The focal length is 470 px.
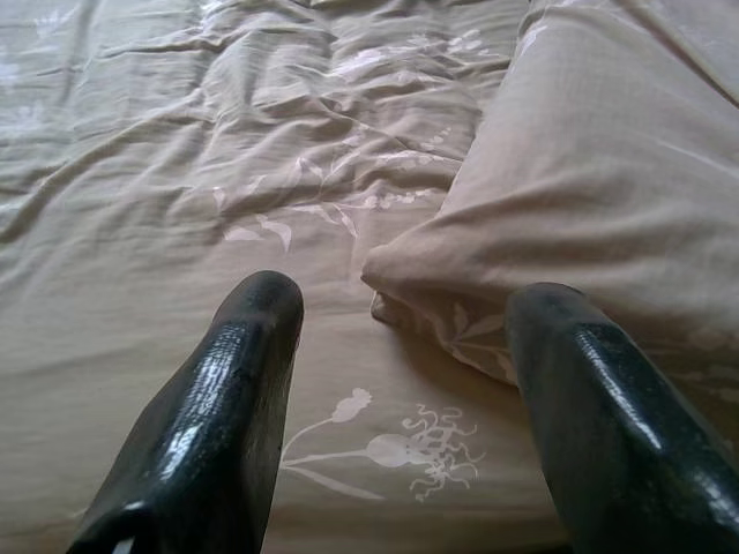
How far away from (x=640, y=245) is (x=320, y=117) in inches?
12.97

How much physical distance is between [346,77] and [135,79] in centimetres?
23.4

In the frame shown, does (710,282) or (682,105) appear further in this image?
(682,105)

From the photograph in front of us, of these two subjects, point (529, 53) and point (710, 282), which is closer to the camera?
point (710, 282)

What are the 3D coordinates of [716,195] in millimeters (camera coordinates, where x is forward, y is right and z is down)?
(262, 200, -48)

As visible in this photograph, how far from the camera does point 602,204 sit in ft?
0.870

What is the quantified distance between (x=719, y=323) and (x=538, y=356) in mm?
215

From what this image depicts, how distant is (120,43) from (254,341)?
0.621 meters

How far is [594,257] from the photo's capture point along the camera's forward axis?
0.256m

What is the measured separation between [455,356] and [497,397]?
0.041 metres

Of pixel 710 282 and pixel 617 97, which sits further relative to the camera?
pixel 617 97

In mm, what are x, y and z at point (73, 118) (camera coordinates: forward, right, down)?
(477, -307, -167)

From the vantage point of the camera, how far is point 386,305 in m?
0.347

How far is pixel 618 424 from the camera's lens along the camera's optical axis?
0.198 feet

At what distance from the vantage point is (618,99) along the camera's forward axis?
32.0 cm

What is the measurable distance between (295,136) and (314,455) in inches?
11.82

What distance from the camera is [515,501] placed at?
0.302 m

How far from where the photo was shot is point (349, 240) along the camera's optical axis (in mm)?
394

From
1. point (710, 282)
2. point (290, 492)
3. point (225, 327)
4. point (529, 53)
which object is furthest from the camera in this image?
point (529, 53)

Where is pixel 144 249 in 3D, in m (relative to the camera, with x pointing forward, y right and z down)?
(0.389, -0.189, -0.024)

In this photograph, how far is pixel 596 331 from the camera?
7.3 centimetres

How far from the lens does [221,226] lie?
0.401m

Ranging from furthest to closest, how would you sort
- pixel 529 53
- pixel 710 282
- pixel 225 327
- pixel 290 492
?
1. pixel 529 53
2. pixel 290 492
3. pixel 710 282
4. pixel 225 327
